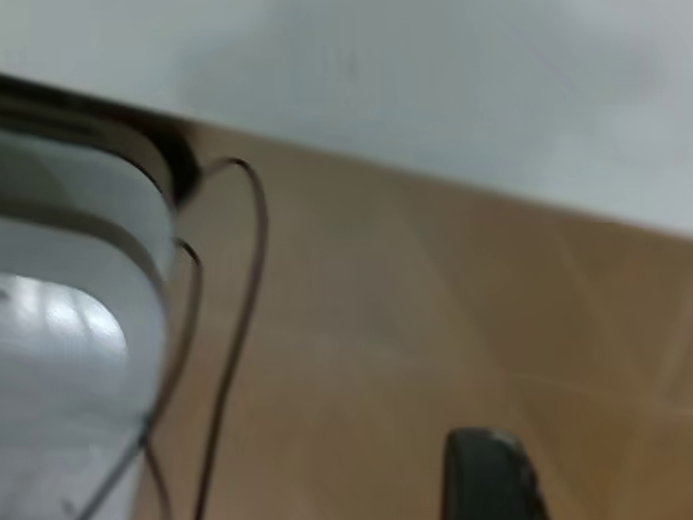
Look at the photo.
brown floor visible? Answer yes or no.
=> Yes
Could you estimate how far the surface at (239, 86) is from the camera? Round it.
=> 0.38 m
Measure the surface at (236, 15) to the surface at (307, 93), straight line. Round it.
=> 0.04 m
